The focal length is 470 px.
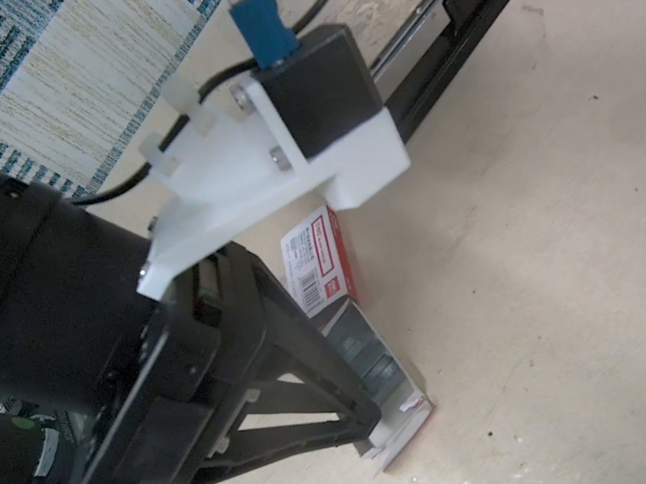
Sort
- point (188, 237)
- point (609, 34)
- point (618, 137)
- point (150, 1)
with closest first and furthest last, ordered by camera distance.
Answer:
point (188, 237) < point (618, 137) < point (609, 34) < point (150, 1)

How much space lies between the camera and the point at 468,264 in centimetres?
22.2

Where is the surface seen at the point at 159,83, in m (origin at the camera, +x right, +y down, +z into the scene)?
(-0.196, -0.183, 0.686)

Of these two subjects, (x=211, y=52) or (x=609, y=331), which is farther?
(x=211, y=52)

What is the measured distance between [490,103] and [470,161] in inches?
1.39

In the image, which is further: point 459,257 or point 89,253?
point 459,257

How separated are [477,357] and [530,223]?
6.5cm

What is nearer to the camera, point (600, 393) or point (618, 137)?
point (600, 393)

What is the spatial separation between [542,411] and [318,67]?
141mm

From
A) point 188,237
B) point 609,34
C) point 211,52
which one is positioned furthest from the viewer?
point 211,52

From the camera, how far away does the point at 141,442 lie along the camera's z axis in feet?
0.43

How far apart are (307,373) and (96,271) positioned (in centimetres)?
6.9

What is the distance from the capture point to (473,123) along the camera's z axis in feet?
0.86

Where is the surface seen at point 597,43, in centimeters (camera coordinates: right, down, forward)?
(14.0, -9.5, 22.6)

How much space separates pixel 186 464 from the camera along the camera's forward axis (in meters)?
0.14

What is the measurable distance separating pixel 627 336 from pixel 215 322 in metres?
0.15

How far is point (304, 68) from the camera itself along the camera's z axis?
145 millimetres

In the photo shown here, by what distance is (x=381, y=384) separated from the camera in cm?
21.8

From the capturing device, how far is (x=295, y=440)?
0.18 m

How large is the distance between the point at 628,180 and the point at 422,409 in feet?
0.43

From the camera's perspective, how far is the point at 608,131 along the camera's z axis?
0.660ft

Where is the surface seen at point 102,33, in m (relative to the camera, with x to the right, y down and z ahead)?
(-0.242, -0.220, 0.643)

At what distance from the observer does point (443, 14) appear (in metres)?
0.28
